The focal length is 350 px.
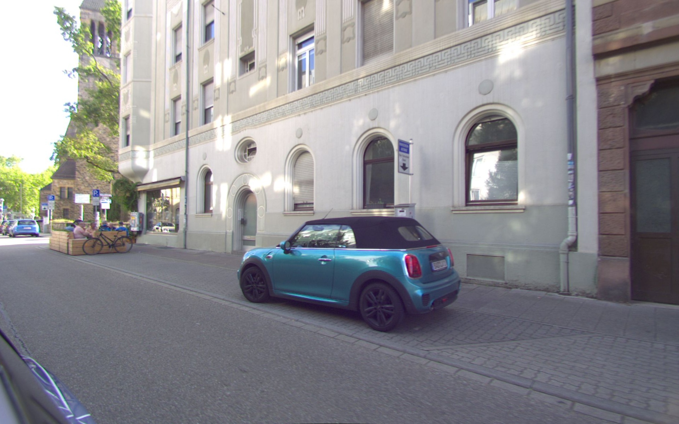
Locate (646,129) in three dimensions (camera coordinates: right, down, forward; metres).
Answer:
(5.13, -1.30, 5.79)

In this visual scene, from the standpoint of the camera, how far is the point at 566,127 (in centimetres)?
645

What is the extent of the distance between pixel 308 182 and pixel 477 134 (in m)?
5.33

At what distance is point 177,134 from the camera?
18.3 m

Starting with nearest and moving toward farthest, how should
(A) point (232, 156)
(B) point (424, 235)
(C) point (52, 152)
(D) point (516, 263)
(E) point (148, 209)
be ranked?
(B) point (424, 235)
(D) point (516, 263)
(A) point (232, 156)
(E) point (148, 209)
(C) point (52, 152)

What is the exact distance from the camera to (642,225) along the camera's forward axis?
582 cm

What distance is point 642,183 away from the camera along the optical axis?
580cm

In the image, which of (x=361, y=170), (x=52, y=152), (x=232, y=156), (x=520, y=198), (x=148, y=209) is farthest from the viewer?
(x=52, y=152)

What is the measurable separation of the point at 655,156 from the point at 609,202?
3.12 feet

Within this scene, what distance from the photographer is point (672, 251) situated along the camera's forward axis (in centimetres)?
554

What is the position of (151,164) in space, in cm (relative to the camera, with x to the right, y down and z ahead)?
(-1002, -247, 1941)

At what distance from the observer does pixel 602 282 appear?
19.4 feet

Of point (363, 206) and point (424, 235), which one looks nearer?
point (424, 235)

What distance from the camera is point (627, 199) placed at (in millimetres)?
5709

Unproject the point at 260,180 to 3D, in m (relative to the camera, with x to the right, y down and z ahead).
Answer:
(-2.67, -1.05, 12.70)

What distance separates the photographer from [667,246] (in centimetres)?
557

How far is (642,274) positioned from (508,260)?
1990 millimetres

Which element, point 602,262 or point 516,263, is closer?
point 602,262

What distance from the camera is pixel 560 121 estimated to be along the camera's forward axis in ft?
21.3

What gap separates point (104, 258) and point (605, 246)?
51.8ft

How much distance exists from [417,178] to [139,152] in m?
17.2

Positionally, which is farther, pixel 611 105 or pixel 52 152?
pixel 52 152

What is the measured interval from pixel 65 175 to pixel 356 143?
5421 centimetres
